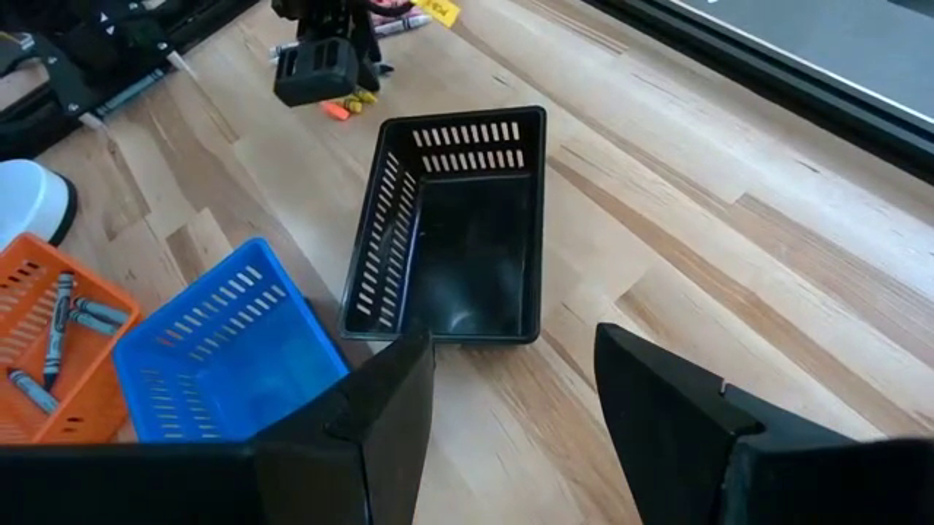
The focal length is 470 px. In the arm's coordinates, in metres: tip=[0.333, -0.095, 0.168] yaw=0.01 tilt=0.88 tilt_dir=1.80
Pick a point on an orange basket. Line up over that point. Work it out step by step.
Orange basket: at (66, 358)
Spot straight below the gripper: (575, 443)
Gap right in the picture ~ -0.379 m
Gap up in the picture ~ 0.069 m
Picture right, in the arm's axes = (cos(yaw), sin(yaw)) = (cos(0.01), sin(0.01)) = (1.000, 0.010)
Picture up, in the arm's axes = (-sin(yaw), cos(yaw)) = (-0.010, 1.000)
Move = gap right * picture right + gap up * picture up = -0.379 * (1.000, 0.010) + 0.069 * (-0.010, 1.000) = (-0.380, 0.065) m
New position = tip + move = (0.333, -0.095) + (-0.380, 0.065) = (-0.047, -0.030) m
Length of the move = sqrt((-0.380)**2 + 0.065**2) = 0.386 m
Lined up before moving (within 0.02 m)? 0.386 >= 0.02, so no
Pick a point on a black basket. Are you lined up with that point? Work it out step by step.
Black basket: at (460, 219)
Spot straight below the gripper: (575, 443)
Gap right in the picture ~ -0.066 m
Gap up in the picture ~ 0.153 m
Picture right, in the arm's axes = (cos(yaw), sin(yaw)) = (cos(0.01), sin(0.01)) = (1.000, 0.010)
Picture up, in the arm's axes = (-sin(yaw), cos(yaw)) = (-0.010, 1.000)
Move = gap right * picture right + gap up * picture up = -0.066 * (1.000, 0.010) + 0.153 * (-0.010, 1.000) = (-0.068, 0.152) m
New position = tip + move = (0.333, -0.095) + (-0.068, 0.152) = (0.265, 0.057) m
Length of the move = sqrt((-0.068)**2 + 0.152**2) = 0.167 m
Lined up (within 0.02 m)? 0.167 >= 0.02, so no
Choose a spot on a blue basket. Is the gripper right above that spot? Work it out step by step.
Blue basket: at (221, 350)
Spot straight below the gripper: (575, 443)
Gap right in the picture ~ -0.239 m
Gap up in the picture ~ 0.065 m
Picture right, in the arm's axes = (cos(yaw), sin(yaw)) = (cos(0.01), sin(0.01)) = (1.000, 0.010)
Picture up, in the arm's axes = (-sin(yaw), cos(yaw)) = (-0.010, 1.000)
Move = gap right * picture right + gap up * picture up = -0.239 * (1.000, 0.010) + 0.065 * (-0.010, 1.000) = (-0.240, 0.063) m
New position = tip + move = (0.333, -0.095) + (-0.240, 0.063) = (0.093, -0.032) m
Length of the move = sqrt((-0.240)**2 + 0.063**2) = 0.248 m
Lined up (within 0.02 m)? 0.248 >= 0.02, so no
